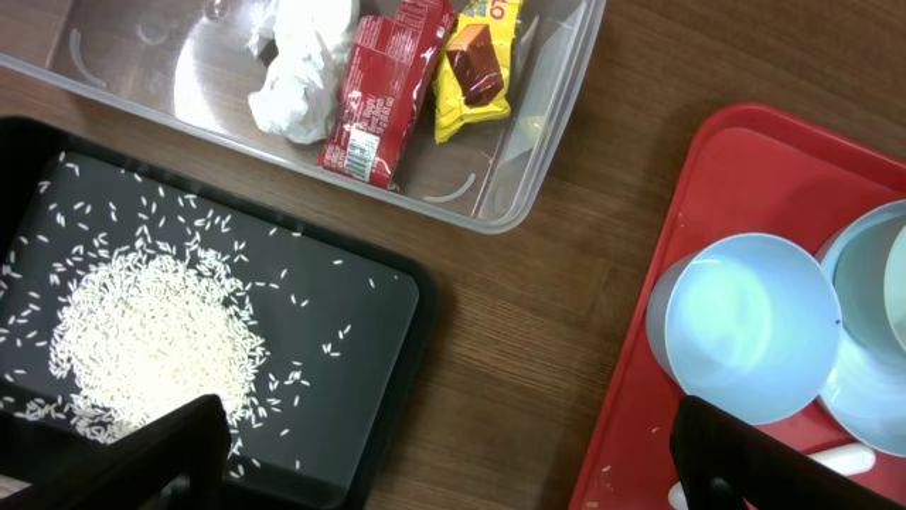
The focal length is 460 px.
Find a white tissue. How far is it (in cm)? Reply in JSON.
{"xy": [309, 26], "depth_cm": 25.7}
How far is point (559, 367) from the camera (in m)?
0.318
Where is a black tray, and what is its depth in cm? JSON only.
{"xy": [344, 418], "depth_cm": 29.8}
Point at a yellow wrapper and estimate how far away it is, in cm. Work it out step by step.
Position in the image: (476, 58)
Opposite edges: (439, 66), (510, 74)
Apparent size = √((510 − 439)² + (74 − 66)²) = 71 px
Physical size ≈ 4.3 cm
Distance = focal length × physical size ÷ apparent size = 460 × 4.3 ÷ 71 = 27.9 cm
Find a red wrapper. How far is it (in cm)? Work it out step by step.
Position in the image: (398, 47)
Opposite edges: (347, 69), (424, 99)
Apparent size = √((424 − 347)² + (99 − 69)²) = 83 px
Physical size ≈ 4.6 cm
Distance = focal length × physical size ÷ apparent size = 460 × 4.6 ÷ 83 = 25.5 cm
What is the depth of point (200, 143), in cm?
29.3
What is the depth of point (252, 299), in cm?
29.2
